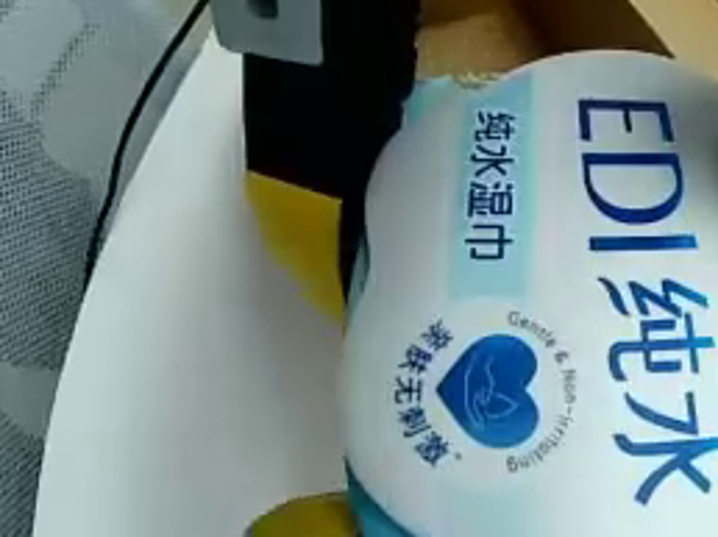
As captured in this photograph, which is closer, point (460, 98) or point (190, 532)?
point (460, 98)

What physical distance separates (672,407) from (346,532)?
0.05 metres

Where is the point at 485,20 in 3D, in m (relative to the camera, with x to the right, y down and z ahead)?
(0.074, -0.159, 0.351)

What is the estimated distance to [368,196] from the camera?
10.0 cm

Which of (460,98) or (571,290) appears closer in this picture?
(571,290)

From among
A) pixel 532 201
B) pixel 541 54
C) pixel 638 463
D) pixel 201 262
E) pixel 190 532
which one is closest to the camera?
pixel 638 463

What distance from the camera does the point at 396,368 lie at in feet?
0.28

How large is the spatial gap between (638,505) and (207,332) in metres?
0.25

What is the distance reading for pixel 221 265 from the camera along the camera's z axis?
30.2 cm

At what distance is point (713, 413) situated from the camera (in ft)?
0.21

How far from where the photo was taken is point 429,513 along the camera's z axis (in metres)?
0.08

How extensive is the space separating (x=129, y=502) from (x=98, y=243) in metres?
0.14

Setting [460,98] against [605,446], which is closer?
[605,446]

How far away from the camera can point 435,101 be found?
0.10 m

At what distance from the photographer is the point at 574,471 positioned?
0.223 feet

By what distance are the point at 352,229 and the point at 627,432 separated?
5.8 cm

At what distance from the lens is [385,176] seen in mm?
99

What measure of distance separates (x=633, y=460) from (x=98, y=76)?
1.205 feet

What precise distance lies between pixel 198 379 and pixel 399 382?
213mm

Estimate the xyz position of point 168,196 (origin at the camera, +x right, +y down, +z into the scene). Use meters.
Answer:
(-0.114, -0.038, 0.330)

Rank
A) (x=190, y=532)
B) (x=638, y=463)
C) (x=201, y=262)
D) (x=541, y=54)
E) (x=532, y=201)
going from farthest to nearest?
1. (x=541, y=54)
2. (x=201, y=262)
3. (x=190, y=532)
4. (x=532, y=201)
5. (x=638, y=463)

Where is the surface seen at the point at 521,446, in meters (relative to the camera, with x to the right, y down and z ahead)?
(0.020, 0.023, 0.072)

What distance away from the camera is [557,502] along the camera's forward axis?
0.220 ft
